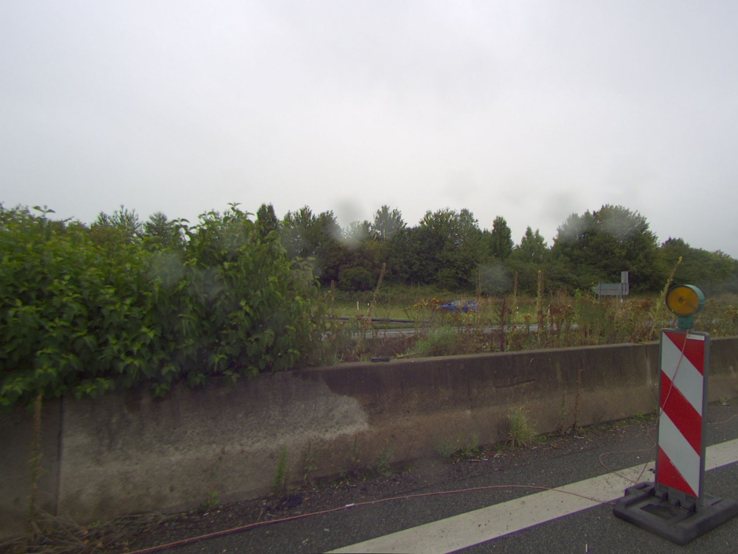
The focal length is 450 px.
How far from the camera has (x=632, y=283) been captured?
56.4m

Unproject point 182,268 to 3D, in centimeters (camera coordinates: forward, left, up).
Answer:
(304, 126, 5)

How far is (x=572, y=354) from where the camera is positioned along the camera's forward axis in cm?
497

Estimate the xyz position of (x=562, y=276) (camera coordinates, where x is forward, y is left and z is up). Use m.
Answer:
(55.94, -23.70, 0.05)

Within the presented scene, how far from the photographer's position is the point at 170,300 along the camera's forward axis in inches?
118

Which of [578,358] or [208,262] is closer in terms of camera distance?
[208,262]

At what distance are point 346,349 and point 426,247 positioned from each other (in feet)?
175

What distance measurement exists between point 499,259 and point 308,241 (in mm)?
24436

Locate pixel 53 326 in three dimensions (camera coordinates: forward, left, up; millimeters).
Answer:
(2655, 1864, -282)

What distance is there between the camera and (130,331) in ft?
9.24

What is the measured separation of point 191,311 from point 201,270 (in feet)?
1.14

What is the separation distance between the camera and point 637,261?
2180 inches

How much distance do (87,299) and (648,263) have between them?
6510 centimetres

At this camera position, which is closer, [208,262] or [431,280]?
[208,262]

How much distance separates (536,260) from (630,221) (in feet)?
46.8

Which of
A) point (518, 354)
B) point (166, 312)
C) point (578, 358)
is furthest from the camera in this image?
point (578, 358)

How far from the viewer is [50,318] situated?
8.77 ft

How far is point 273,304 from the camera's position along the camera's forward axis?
11.4ft

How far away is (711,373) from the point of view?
6.26 m

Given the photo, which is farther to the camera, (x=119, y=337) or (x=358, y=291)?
(x=358, y=291)

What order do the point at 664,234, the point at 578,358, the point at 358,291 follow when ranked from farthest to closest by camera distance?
the point at 664,234 > the point at 358,291 > the point at 578,358

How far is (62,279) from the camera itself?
2888 millimetres

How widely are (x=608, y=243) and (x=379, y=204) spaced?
3061 cm
